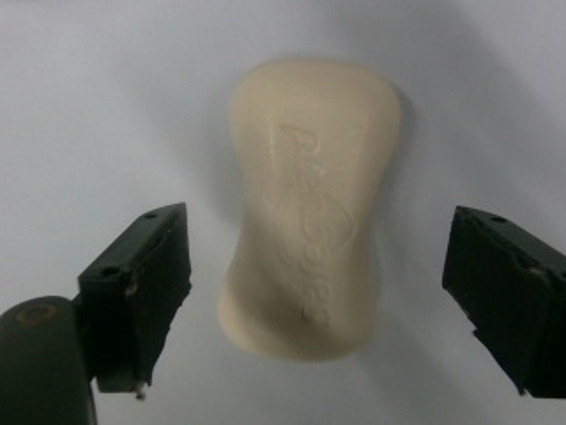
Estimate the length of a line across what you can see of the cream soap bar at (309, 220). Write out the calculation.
Physical size: about 9.0 cm
Opposite edges: (301, 358), (319, 59)
Apparent size = sqrt((319 - 301)^2 + (358 - 59)^2) = 300 px
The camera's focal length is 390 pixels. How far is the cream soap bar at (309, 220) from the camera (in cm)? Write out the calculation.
Depth = focal length * physical size / apparent size = 390 * 9.0 / 300 = 11.7 cm
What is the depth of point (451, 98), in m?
0.14
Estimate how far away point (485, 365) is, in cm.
15.4
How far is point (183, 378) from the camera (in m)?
0.15
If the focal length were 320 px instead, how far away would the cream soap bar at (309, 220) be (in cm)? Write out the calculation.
Depth = focal length * physical size / apparent size = 320 * 9.0 / 300 = 9.6 cm
